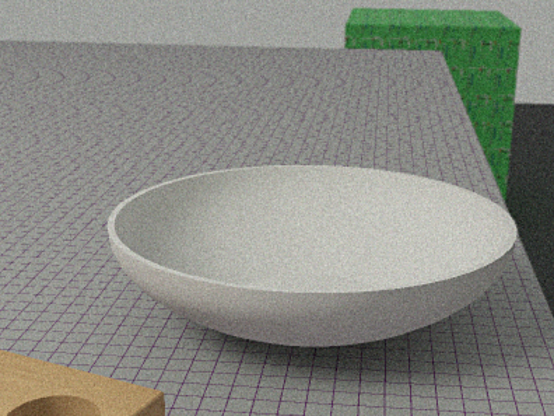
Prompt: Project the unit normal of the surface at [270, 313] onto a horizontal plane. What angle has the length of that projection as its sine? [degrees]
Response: 69

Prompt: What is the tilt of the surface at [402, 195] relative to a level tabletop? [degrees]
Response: 67

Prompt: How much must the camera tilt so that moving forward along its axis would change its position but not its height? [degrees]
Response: 17

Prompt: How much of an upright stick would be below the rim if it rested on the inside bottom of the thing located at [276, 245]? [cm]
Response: 3.9

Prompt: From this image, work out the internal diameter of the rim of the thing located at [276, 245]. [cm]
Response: 15.5

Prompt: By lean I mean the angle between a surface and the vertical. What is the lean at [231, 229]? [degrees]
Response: 53

